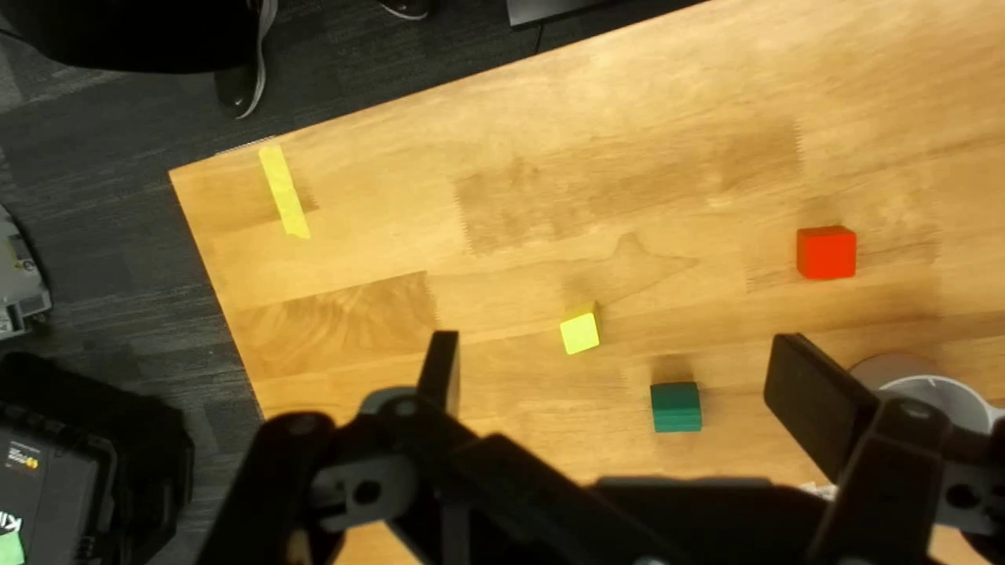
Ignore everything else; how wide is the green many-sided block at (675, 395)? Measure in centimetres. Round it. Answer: I'd say 4 cm.
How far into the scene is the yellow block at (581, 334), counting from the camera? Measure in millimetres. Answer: Estimated at 473 mm.
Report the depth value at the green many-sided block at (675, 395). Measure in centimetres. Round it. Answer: 48 cm from the camera.
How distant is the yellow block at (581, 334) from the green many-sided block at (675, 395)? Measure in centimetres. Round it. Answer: Somewhere around 9 cm.
